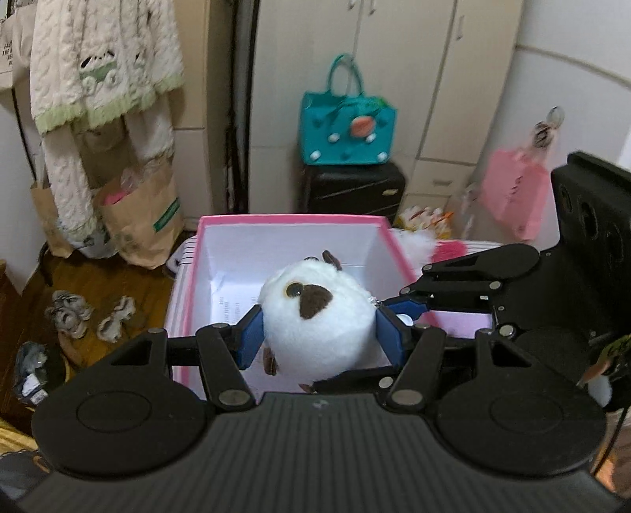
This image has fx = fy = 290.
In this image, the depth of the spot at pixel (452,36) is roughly 81.1 cm.
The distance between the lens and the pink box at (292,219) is 31.6 cm.
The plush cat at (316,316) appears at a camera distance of 13.6 cm.
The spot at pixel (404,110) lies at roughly 101.4 cm from the camera.
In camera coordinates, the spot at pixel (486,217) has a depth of 114.7 cm.
